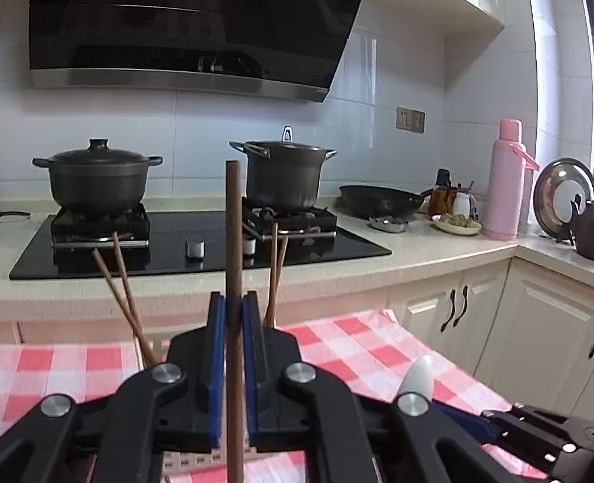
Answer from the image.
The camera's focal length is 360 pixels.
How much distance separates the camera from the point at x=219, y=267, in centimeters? ~63.4 cm.
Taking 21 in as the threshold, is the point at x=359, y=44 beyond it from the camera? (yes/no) Yes.
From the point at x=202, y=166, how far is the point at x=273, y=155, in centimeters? ~35.8 cm.
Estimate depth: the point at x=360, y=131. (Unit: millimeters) ~1325 mm.
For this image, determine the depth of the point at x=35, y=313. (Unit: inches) ~16.7 in.
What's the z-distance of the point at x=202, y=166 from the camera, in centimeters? ~107.7 cm.
